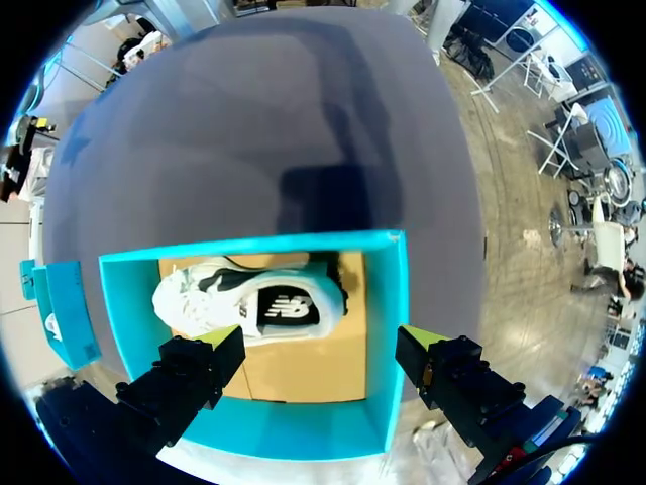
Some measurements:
please estimate depth for point (483, 187)
Roughly is fine.
110cm
please estimate depth for point (192, 382)
Roughly is fine.
5cm
please estimate depth for point (317, 341)
Roughly is fine.
31cm
please estimate depth for point (480, 276)
Roughly is fine.
32cm
